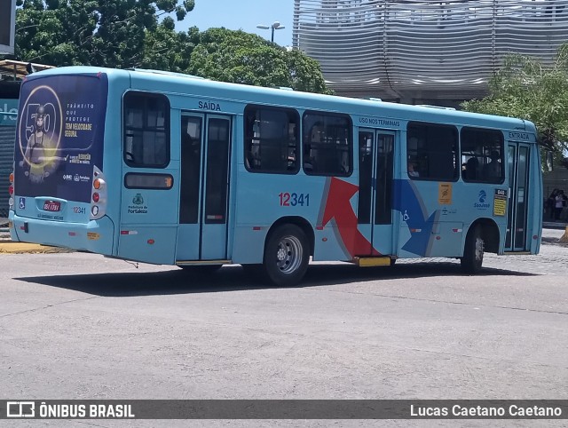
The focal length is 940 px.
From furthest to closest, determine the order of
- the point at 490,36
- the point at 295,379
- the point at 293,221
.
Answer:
the point at 490,36, the point at 293,221, the point at 295,379

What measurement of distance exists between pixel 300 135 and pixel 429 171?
128 inches

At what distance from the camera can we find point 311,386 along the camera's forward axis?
780cm

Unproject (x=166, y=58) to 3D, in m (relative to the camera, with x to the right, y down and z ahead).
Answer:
(-5.14, -6.81, 41.22)

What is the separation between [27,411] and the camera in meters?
6.73

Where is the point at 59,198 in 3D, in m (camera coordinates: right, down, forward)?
(-3.08, -0.21, 12.88)

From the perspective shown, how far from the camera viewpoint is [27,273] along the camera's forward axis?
14516mm

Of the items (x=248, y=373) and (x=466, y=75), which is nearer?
(x=248, y=373)

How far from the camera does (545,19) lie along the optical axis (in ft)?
155

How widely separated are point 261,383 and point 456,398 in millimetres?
1605

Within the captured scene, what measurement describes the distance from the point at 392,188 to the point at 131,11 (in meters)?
26.5

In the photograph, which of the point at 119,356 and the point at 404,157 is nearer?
the point at 119,356

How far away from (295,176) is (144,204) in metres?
2.85

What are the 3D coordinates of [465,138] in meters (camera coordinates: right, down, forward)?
(3.38, -1.40, 17.55)

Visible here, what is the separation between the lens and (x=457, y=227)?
57.7 ft

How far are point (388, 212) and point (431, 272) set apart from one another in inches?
113

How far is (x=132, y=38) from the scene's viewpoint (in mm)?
40031

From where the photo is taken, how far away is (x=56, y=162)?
1295 centimetres

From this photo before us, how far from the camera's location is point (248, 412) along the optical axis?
6.98 meters

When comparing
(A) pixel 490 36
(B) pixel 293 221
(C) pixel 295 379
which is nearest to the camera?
(C) pixel 295 379

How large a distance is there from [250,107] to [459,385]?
23.0 ft

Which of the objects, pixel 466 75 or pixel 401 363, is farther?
pixel 466 75

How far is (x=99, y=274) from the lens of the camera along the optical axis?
15.1 meters
